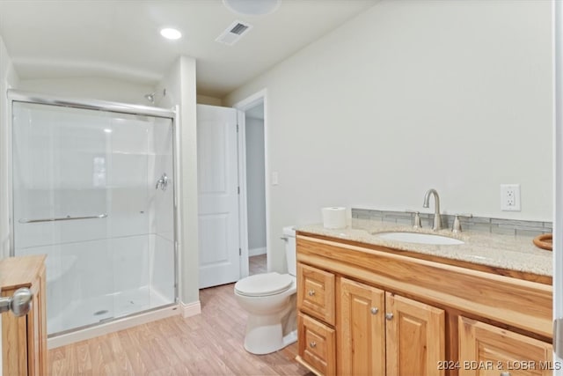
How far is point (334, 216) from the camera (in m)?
1.684
